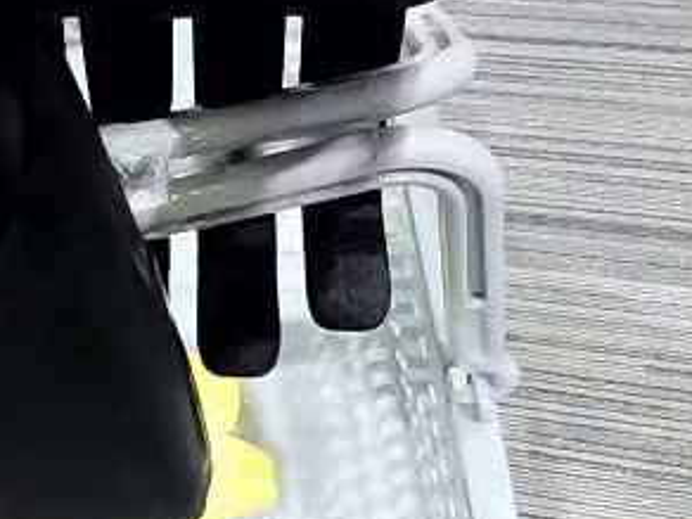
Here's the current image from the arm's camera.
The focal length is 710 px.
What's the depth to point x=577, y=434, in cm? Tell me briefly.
Point x=577, y=434 lies at roughly 64.7 centimeters from the camera.
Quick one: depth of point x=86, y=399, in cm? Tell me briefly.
In camera coordinates, point x=86, y=399 has a depth of 7.1 centimeters.
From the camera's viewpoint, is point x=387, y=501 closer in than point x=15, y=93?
No.
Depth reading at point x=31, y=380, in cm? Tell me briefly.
Point x=31, y=380 lies at roughly 6.5 centimeters from the camera.
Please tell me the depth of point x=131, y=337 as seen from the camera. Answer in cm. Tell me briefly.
Point x=131, y=337 is at a depth of 7.2 centimeters.
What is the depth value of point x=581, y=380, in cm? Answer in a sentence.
From the look of it, point x=581, y=380 is 66.8 centimeters from the camera.
